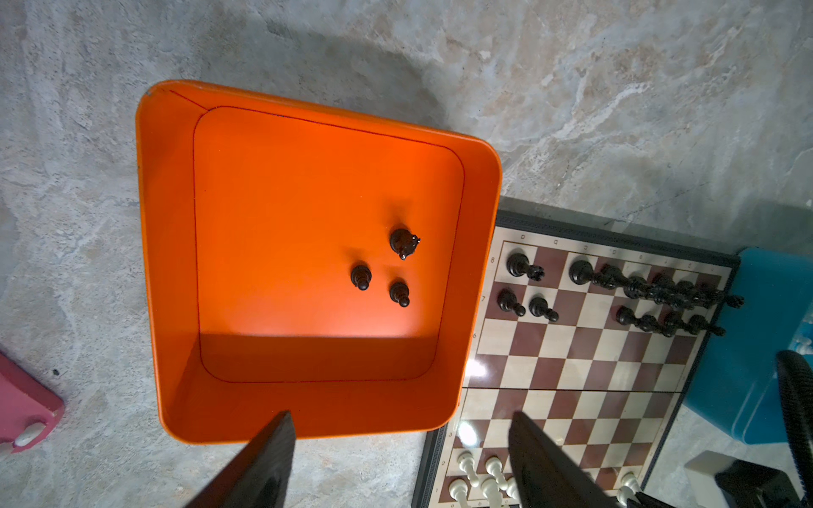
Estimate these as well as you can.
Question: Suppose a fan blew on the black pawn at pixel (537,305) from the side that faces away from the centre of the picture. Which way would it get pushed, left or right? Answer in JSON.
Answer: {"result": "left"}

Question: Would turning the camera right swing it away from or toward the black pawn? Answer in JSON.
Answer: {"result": "toward"}

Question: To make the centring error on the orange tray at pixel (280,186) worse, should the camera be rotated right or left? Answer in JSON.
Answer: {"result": "right"}

